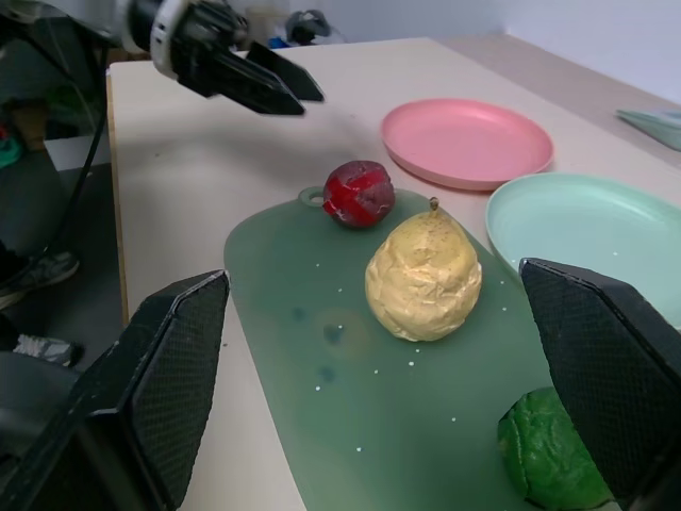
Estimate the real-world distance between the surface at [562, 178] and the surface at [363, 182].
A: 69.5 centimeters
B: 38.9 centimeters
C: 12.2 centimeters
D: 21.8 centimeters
D
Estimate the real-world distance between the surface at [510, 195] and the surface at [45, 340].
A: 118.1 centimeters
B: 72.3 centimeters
A
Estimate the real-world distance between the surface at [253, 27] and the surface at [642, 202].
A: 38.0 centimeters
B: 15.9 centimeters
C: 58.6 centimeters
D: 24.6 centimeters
A
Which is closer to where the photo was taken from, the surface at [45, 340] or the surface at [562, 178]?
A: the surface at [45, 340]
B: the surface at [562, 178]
B
